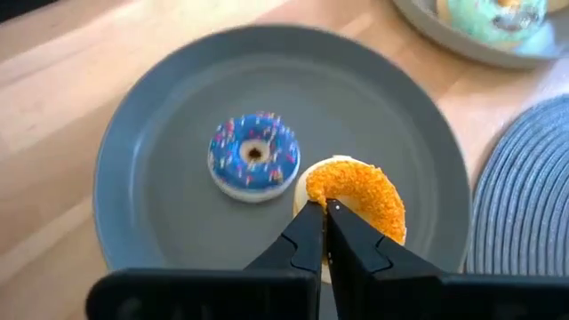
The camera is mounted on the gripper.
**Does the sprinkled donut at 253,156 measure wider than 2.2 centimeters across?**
Yes.

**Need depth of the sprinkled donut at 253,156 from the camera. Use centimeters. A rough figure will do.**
I'd say 15 centimeters.

